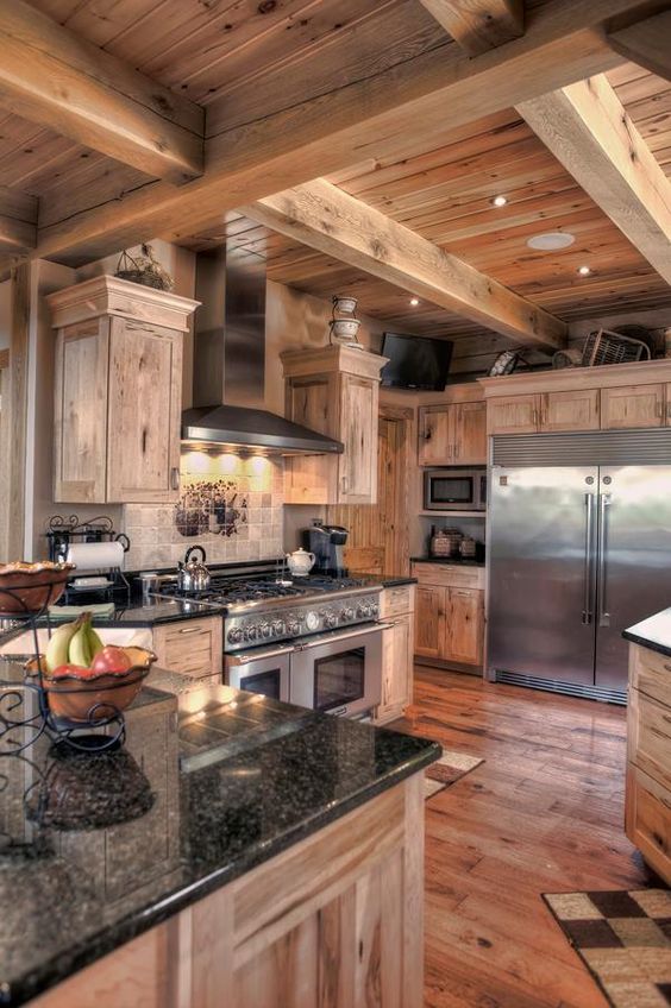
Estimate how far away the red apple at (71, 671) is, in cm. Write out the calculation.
Edge pixels: (51, 671), (91, 671)
Actual size ≈ 7.8 cm
Size in the image = 91 - 51 = 40 px
Focal length ≈ 680 px
Distance from the camera = focal length × actual size / size in the image = 680 × 7.8 / 40 = 132.6 cm
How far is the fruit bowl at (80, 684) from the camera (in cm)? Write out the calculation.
Edge pixels: (28, 675), (153, 654)
Actual size ≈ 24.9 cm
Size in the image = √((153 - 28)² + (675 - 654)²) = 127 px
Distance from the camera = focal length × actual size / size in the image = 680 × 24.9 / 127 = 133.3 cm
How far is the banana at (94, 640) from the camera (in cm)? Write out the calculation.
Edge pixels: (90, 619), (96, 655)
Actual size ≈ 8.0 cm
Size in the image = √((96 - 90)² + (655 - 619)²) = 36 px
Distance from the camera = focal length × actual size / size in the image = 680 × 8.0 / 36 = 151.1 cm
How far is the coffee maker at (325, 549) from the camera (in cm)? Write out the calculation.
Edge pixels: (325, 524), (325, 574)
Actual size ≈ 32.8 cm
Size in the image = 574 - 524 = 50 px
Distance from the camera = focal length × actual size / size in the image = 680 × 32.8 / 50 = 446.1 cm
